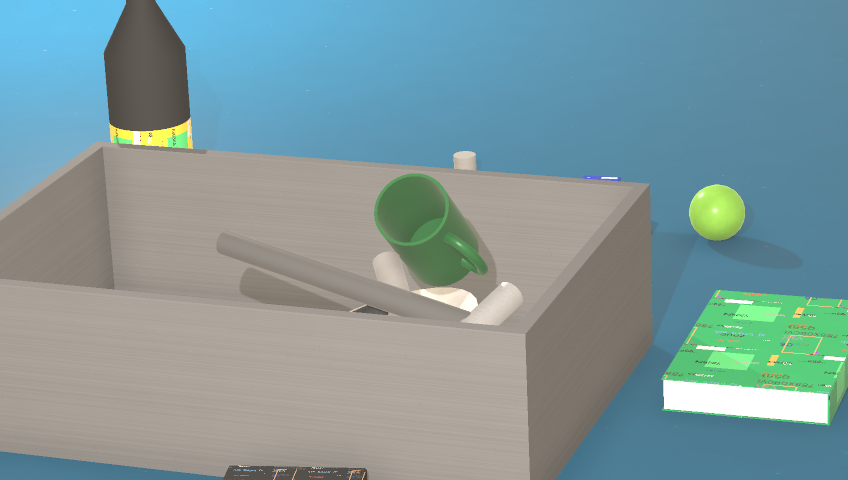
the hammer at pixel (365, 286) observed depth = 2.73 m
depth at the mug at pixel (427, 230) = 2.86 m
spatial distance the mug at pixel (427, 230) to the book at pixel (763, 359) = 0.35 m
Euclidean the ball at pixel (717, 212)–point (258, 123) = 0.73 m
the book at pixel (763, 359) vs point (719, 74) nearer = the book at pixel (763, 359)
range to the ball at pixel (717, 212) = 3.19 m
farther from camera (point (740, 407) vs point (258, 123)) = point (258, 123)
